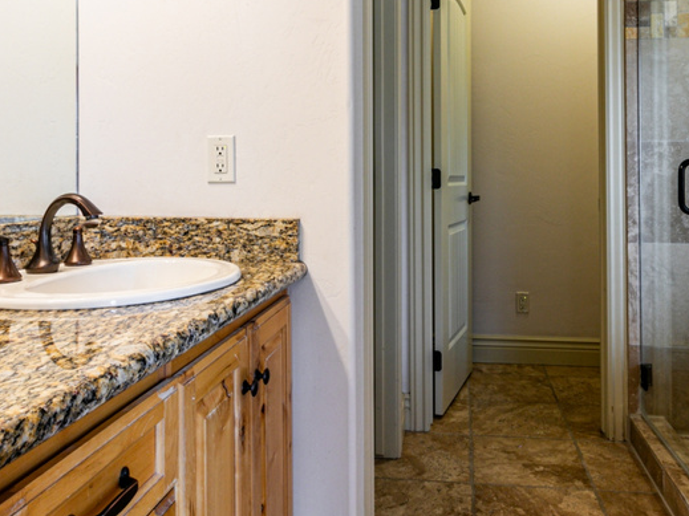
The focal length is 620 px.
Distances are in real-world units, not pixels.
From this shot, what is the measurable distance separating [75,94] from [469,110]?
7.10 feet

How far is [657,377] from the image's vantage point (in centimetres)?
231

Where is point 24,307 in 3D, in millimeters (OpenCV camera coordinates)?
(-487, 73, 997)

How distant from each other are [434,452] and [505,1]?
251cm

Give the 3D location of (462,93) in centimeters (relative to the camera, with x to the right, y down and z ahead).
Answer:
(59, -82, 300)

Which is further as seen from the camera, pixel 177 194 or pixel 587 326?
pixel 587 326

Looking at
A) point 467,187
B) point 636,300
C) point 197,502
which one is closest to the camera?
point 197,502

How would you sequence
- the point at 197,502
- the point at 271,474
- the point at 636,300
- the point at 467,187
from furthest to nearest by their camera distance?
the point at 467,187 → the point at 636,300 → the point at 271,474 → the point at 197,502

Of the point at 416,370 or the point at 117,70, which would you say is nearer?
the point at 117,70

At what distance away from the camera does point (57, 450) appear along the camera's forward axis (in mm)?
635

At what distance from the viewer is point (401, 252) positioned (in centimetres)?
248

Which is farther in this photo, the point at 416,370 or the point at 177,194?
the point at 416,370

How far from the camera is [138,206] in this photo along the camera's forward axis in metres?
1.55

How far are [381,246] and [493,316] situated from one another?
1495 millimetres

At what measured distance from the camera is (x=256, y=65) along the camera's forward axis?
145 centimetres

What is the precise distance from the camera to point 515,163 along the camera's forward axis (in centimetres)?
352

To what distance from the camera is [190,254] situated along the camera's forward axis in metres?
1.51

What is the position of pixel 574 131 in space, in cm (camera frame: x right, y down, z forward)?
(132, -72, 342)

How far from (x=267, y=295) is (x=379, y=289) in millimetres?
1221

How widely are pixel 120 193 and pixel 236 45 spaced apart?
0.46 meters

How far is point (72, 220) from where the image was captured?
153cm

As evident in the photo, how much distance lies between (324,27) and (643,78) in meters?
1.55

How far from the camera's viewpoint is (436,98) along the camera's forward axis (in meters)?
2.61
